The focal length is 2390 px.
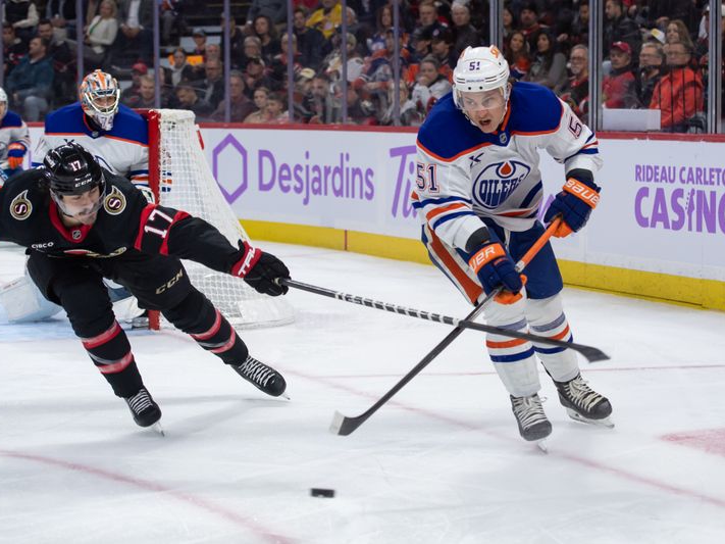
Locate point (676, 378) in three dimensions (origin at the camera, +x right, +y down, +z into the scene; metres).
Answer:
(1.07, 0.36, 8.15)

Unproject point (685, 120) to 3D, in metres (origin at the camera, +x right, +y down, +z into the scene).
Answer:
(1.55, -0.73, 11.49)

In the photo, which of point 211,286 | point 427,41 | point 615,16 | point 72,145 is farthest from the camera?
point 427,41

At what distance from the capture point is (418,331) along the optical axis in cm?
1017

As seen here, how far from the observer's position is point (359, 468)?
19.6 feet

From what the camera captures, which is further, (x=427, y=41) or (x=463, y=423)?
(x=427, y=41)

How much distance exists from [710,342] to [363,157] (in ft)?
19.7

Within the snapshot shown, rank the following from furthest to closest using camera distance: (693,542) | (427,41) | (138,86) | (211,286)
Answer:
(138,86), (427,41), (211,286), (693,542)

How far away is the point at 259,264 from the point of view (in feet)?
20.8

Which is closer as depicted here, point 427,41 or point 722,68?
point 722,68

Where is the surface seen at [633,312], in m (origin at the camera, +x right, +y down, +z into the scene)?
(1.23, 0.18, 10.83)

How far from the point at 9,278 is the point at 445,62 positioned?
3415 mm

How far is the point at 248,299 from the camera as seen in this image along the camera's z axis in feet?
34.2

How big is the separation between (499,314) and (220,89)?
1228 cm

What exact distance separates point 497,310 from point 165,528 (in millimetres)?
1425

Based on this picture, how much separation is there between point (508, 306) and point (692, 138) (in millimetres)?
4865

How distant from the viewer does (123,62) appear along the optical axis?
19374mm

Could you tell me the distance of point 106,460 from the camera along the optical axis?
20.2ft

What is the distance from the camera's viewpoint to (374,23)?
1602 cm

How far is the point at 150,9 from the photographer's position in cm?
1882

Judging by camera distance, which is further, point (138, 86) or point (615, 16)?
point (138, 86)

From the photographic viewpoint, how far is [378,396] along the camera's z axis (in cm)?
766

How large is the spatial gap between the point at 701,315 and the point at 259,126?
684 cm
